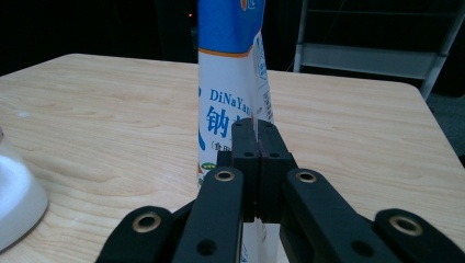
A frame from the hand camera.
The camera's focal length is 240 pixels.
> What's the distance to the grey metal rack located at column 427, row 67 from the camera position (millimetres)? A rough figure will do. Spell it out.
one thousand two hundred fifty-seven millimetres
